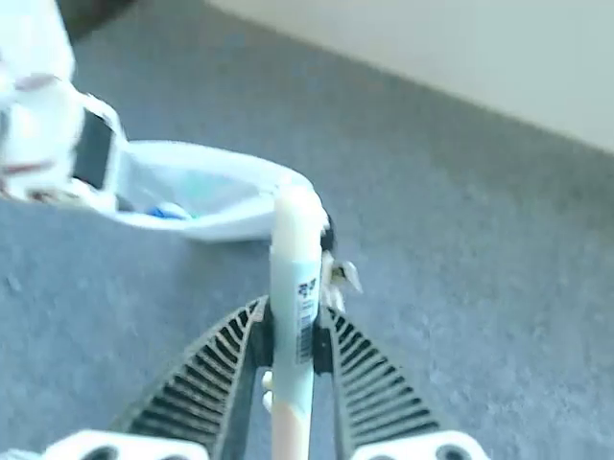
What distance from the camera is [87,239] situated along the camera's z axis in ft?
1.45

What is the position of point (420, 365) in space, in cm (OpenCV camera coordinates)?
(8.3, 11.0, 35.1)

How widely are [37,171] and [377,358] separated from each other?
203mm

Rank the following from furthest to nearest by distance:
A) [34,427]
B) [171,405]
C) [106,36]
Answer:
[106,36] > [34,427] > [171,405]

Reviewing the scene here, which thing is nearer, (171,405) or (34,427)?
(171,405)

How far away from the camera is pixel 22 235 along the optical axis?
0.45 meters

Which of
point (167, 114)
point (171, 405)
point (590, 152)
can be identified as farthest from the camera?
point (167, 114)

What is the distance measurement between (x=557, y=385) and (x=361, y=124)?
0.33 m

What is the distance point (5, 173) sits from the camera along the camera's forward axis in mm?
216

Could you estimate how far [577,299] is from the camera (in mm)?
371

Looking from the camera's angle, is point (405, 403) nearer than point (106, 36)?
Yes

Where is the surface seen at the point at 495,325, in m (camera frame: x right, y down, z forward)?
(0.149, 0.080, 0.365)

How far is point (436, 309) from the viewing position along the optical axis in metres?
0.38

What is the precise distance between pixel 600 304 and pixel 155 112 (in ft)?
1.70

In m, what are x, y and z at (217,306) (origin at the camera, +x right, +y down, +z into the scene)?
(-0.092, 0.069, 0.393)

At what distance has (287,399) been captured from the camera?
13.0 centimetres

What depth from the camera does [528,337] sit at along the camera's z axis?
35.7 cm

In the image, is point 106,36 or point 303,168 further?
point 106,36

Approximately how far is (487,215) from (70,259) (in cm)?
41.2

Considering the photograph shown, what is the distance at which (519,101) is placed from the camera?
0.47 metres

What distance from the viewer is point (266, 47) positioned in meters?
0.59

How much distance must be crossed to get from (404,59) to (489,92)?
4.23 inches

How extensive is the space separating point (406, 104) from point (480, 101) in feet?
0.27
